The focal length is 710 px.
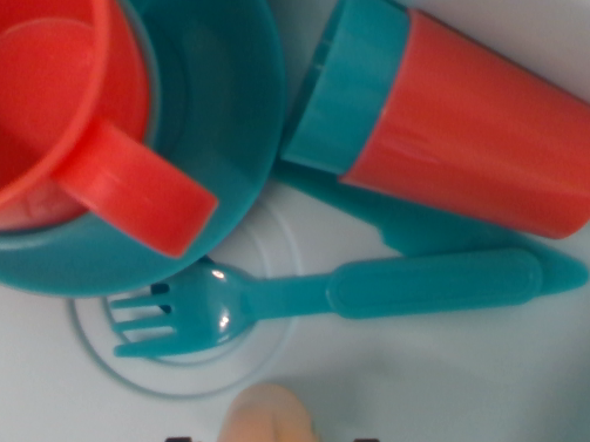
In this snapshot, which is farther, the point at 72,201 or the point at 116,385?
the point at 116,385

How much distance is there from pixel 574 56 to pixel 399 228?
0.058 meters

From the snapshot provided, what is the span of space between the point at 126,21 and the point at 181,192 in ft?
0.105

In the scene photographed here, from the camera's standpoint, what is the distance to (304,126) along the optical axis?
0.150 meters

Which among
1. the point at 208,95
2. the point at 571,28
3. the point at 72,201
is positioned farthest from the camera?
the point at 208,95

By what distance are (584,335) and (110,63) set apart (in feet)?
0.461

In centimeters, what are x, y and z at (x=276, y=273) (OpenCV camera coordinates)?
(-0.5, 1.4, 18.7)

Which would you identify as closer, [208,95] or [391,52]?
[391,52]

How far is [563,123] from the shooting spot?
0.527 feet

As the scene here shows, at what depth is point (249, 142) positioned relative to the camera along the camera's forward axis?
0.563 feet

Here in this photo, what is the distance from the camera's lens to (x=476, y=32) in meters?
0.160

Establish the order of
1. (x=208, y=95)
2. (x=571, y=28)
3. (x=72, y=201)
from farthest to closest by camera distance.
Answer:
(x=208, y=95), (x=571, y=28), (x=72, y=201)

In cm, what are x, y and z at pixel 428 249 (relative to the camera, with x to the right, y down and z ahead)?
(3.5, 0.7, 18.6)

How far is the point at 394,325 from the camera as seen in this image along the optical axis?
190mm

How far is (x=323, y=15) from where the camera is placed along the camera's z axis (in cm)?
18.3

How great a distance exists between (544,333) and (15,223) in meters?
0.137

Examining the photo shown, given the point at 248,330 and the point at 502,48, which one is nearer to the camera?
the point at 502,48

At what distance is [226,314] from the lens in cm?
18.5

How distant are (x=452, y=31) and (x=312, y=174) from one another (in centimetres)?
4.9

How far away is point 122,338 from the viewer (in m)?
0.184

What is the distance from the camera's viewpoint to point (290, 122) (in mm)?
178

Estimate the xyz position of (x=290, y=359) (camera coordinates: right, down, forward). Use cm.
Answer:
(-0.1, 3.6, 18.8)

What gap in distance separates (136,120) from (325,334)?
0.283 ft
